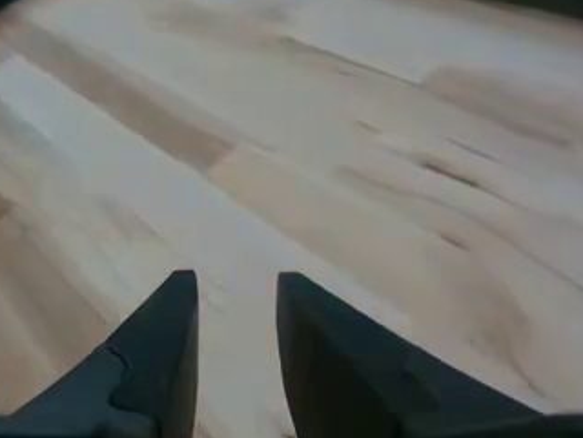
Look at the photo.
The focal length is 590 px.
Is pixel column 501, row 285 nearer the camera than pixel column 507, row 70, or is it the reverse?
pixel column 501, row 285
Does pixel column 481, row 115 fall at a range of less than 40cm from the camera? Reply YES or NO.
YES
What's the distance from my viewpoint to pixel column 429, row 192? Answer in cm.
32cm
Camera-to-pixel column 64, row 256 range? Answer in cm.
33cm
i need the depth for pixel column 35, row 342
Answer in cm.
29cm
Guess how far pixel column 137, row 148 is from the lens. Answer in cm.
38cm
